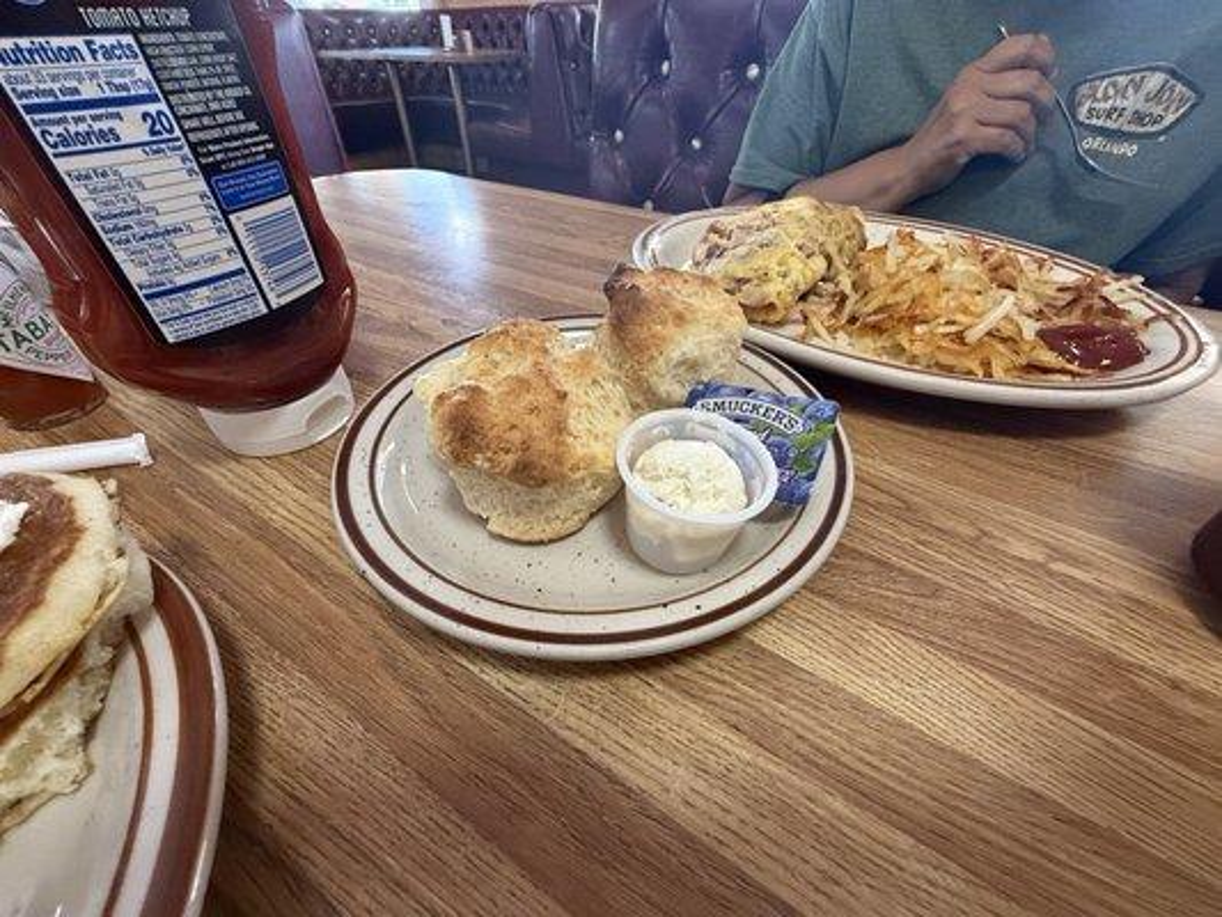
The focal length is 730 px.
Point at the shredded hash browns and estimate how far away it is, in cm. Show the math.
Pixel: (961, 308)
Opposite edges: (801, 303), (1145, 322)
Apparent size = sqrt((1145 - 801)^2 + (322 - 303)^2) = 345 px
Physical size ≈ 15.8 cm
Distance = focal length * physical size / apparent size = 730 * 15.8 / 345 = 33.4 cm
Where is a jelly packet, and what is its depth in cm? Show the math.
Pixel: (778, 429)
Opposite edges: (702, 383), (821, 459)
Apparent size = sqrt((821 - 702)^2 + (459 - 383)^2) = 141 px
Physical size ≈ 4.5 cm
Distance = focal length * physical size / apparent size = 730 * 4.5 / 141 = 23.3 cm
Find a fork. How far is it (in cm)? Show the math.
Pixel: (1078, 138)
Opposite edges: (998, 24), (1138, 186)
Apparent size = sqrt((1138 - 998)^2 + (186 - 24)^2) = 214 px
Physical size ≈ 13.2 cm
Distance = focal length * physical size / apparent size = 730 * 13.2 / 214 = 45.0 cm
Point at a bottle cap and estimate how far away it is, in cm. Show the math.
Pixel: (285, 420)
Opposite edges: (218, 439), (354, 402)
Apparent size = sqrt((354 - 218)^2 + (439 - 402)^2) = 141 px
Physical size ≈ 5.2 cm
Distance = focal length * physical size / apparent size = 730 * 5.2 / 141 = 26.9 cm
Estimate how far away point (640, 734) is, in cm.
19.3
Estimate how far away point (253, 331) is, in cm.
24.4
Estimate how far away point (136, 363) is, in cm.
23.0
